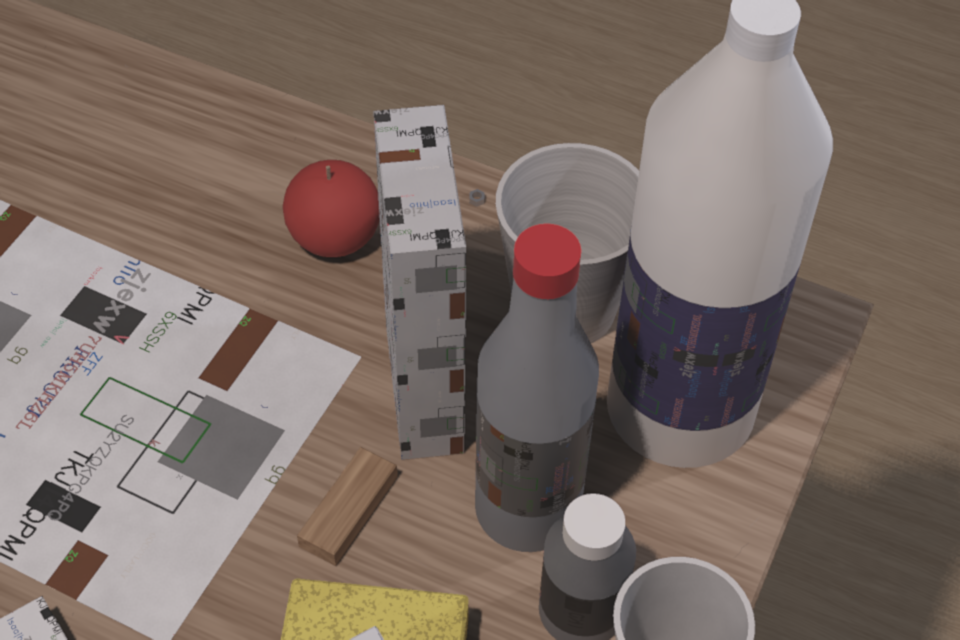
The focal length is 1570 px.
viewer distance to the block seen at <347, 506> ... 86.8 centimeters
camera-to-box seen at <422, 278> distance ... 76.8 centimeters
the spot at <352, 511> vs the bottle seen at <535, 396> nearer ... The bottle seen at <535, 396>
